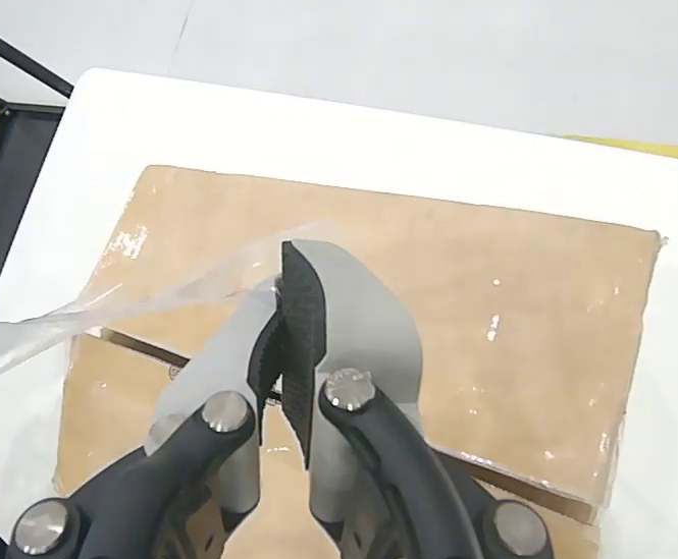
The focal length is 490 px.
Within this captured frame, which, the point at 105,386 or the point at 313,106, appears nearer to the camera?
the point at 105,386

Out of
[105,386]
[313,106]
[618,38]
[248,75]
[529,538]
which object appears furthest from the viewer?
[248,75]

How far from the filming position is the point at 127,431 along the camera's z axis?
30.2 cm

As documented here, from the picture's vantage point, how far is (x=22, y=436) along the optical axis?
1.862ft

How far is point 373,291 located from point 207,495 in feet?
0.156

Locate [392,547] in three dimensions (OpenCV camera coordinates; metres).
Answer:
(0.007, 0.040, 0.074)

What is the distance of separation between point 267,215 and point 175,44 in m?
1.384

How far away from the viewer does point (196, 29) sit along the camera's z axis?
1408mm

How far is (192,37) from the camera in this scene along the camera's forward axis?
1408 mm

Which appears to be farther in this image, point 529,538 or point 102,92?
point 102,92

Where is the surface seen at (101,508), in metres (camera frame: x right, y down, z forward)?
(-0.034, 0.034, 0.069)

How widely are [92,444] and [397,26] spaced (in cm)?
114.0

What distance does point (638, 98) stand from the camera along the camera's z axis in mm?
945

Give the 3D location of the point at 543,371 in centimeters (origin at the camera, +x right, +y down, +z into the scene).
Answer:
(8.7, 4.3, 22.3)

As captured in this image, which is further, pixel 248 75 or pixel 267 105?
pixel 248 75

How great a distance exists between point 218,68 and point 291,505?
1326 millimetres

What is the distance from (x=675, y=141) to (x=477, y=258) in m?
0.887

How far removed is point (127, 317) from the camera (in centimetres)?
30.7

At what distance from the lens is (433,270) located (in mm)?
254

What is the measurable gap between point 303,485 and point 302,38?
4.051ft

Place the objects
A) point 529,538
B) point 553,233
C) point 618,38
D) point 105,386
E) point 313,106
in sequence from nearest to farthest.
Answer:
point 529,538 → point 553,233 → point 105,386 → point 313,106 → point 618,38

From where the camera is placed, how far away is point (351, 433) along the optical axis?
0.082 m

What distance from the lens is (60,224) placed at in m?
0.611
